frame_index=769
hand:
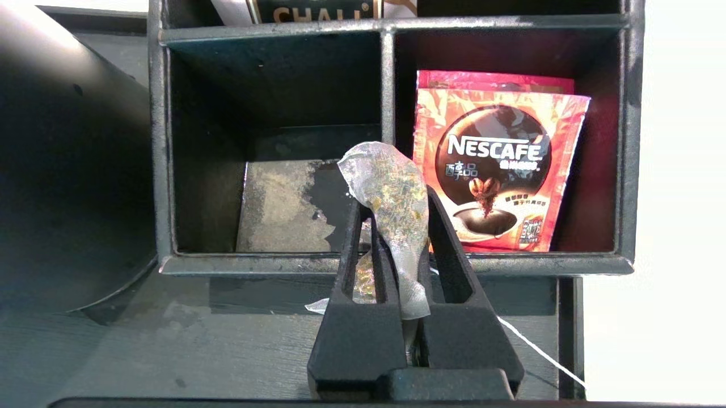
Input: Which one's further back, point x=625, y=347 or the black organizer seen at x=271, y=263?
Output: point x=625, y=347
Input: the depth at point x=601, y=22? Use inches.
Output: approximately 4.7 in
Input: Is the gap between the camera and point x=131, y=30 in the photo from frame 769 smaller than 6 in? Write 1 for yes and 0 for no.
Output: 0
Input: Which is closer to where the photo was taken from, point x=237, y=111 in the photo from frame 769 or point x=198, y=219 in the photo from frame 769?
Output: point x=198, y=219 in the photo from frame 769
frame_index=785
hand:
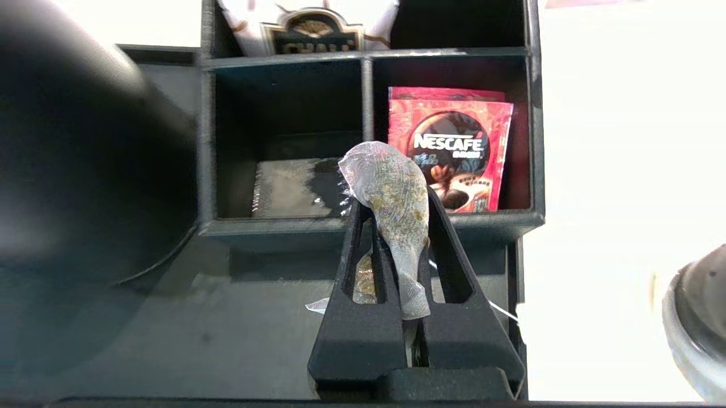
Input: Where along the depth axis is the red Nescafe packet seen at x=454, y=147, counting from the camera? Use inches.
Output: approximately 8.0 in
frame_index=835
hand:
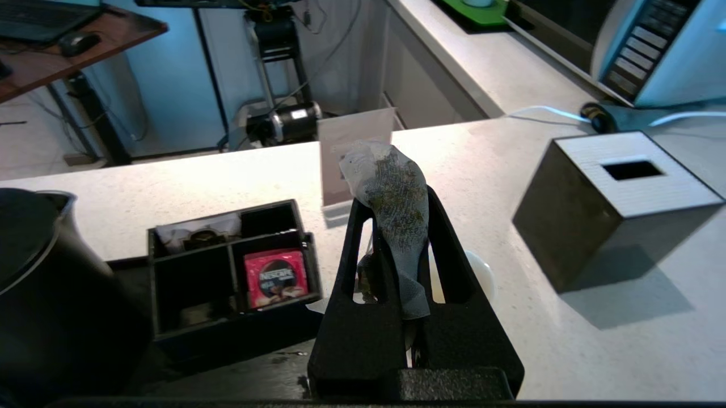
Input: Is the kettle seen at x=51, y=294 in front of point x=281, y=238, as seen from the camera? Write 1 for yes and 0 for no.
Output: 1
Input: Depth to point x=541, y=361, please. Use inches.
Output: approximately 16.5 in
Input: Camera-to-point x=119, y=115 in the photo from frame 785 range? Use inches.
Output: approximately 6.7 in
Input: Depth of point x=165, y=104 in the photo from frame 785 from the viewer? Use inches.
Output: approximately 8.4 in
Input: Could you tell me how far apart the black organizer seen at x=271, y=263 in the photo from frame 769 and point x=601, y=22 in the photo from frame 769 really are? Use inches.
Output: approximately 5.4 in
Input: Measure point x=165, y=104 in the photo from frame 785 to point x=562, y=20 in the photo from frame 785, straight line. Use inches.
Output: approximately 11.1 in
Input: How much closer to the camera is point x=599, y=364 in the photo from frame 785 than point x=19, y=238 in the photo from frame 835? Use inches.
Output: 2.4 in
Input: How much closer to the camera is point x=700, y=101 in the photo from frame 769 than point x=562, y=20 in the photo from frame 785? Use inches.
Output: 2.9 in
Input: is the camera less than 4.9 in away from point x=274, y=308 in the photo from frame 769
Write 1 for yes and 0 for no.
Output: 0
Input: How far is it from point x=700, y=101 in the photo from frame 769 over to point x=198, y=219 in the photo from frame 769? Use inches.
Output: approximately 10.2 in
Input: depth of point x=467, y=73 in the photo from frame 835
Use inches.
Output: approximately 34.0 in
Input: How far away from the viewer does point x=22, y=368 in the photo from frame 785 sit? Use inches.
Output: approximately 8.9 in
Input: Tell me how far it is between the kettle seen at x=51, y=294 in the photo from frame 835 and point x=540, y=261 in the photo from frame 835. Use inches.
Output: approximately 20.8 in
